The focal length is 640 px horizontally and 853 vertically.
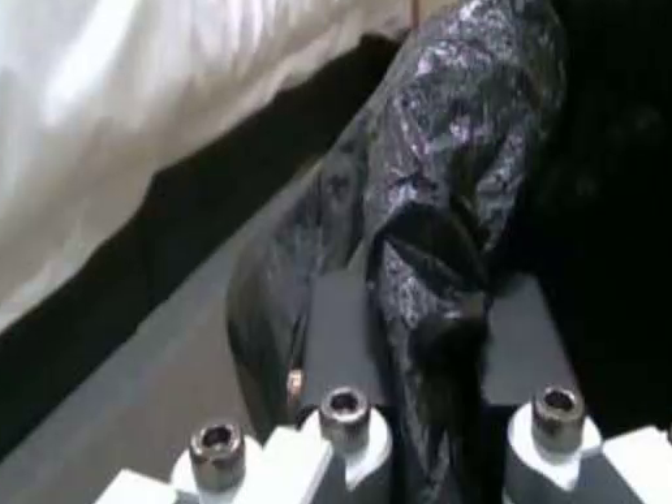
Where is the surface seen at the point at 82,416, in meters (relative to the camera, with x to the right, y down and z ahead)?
(-0.205, 0.100, 0.526)

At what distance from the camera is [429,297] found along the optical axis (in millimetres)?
107

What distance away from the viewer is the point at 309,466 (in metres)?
0.084

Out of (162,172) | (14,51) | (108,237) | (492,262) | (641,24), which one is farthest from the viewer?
(162,172)

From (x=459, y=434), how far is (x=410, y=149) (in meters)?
0.039

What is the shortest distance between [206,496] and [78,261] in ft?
1.408

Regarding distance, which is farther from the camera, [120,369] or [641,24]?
[120,369]

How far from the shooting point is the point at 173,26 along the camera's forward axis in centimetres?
52.5

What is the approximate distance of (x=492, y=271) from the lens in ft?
0.388

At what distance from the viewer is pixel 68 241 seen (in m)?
0.467

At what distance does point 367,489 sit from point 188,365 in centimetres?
57.4

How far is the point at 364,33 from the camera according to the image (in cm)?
101.4

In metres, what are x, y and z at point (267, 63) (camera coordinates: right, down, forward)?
(-0.073, -0.152, 0.692)

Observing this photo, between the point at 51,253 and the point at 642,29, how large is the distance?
0.409m

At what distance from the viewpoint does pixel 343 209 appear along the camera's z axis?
0.146m

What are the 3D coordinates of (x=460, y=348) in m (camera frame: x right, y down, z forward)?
(0.021, 0.012, 0.107)

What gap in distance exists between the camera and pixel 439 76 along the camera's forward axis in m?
0.122

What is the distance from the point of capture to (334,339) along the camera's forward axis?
11.1 cm

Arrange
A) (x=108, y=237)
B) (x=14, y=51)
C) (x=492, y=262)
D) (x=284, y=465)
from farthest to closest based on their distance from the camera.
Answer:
1. (x=108, y=237)
2. (x=14, y=51)
3. (x=492, y=262)
4. (x=284, y=465)

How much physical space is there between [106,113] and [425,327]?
1.311 feet

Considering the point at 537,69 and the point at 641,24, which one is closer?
the point at 537,69

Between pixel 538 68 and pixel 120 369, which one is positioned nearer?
pixel 538 68

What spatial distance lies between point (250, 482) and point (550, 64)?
3.42 inches
